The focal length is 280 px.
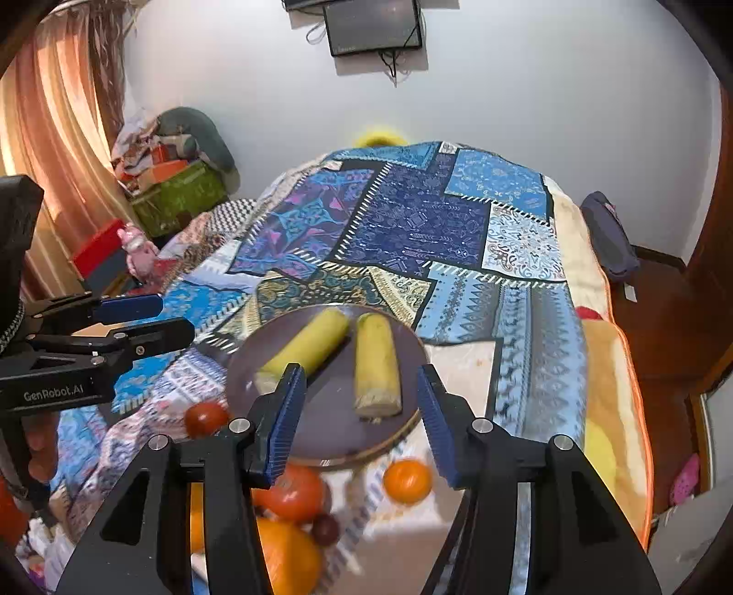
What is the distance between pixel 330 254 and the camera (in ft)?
1.376

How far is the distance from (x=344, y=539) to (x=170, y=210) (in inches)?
61.85

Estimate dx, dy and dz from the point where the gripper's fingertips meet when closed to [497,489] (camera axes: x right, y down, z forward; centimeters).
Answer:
(3.2, 0.7, -7.9)

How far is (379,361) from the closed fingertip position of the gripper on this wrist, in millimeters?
105

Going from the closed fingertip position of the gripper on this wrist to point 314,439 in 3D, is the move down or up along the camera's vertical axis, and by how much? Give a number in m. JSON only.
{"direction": "down", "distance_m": 0.073}

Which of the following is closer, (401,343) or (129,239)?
(401,343)

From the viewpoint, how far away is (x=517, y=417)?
185mm

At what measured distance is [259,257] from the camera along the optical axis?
46.7 cm

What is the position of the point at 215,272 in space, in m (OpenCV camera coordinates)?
(-0.263, -0.058, 0.473)

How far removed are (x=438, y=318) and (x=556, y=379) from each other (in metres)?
0.146

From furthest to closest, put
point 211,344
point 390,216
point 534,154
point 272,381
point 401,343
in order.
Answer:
point 534,154, point 390,216, point 211,344, point 401,343, point 272,381

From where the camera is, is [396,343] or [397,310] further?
[397,310]

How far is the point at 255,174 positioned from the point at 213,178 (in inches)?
10.27

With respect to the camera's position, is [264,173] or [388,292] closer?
[388,292]

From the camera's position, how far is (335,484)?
186mm

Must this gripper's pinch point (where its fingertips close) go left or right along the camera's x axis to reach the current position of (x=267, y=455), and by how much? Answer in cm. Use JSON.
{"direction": "left", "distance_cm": 2.6}

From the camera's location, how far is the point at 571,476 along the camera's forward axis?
0.158 ft

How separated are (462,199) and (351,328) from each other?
0.291 meters

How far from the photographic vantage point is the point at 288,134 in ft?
4.081

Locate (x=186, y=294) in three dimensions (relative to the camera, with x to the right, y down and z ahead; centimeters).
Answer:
(-29.2, -1.6, 41.9)

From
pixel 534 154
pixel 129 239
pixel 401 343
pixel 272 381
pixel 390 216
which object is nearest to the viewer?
pixel 272 381

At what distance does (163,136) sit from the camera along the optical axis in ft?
3.750

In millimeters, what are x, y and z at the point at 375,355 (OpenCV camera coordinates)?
(15, 44, 239)

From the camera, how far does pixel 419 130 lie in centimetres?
110.1

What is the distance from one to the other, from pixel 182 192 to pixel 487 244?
148.0cm

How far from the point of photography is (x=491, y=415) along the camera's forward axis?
0.198 meters

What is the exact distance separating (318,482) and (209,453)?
0.429ft
